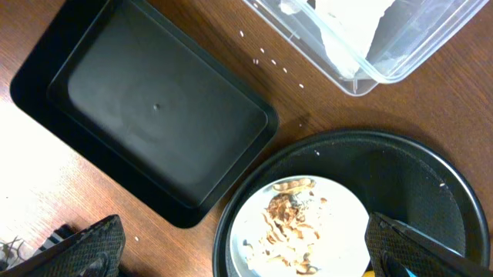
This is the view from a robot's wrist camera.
How far would my fingertips travel in a straight line to get to the black tray @ (120, 85)?
A) 55 centimeters
B) 30 centimeters
C) 101 centimeters
D) 16 centimeters
Answer:
B) 30 centimeters
